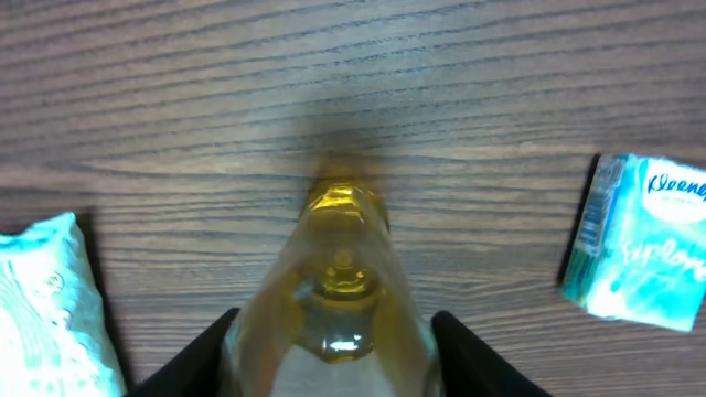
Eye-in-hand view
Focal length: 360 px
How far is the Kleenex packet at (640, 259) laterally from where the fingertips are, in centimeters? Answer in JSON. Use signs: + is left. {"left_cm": -13.2}
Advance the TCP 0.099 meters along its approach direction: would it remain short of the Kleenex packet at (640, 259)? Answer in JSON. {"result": false}
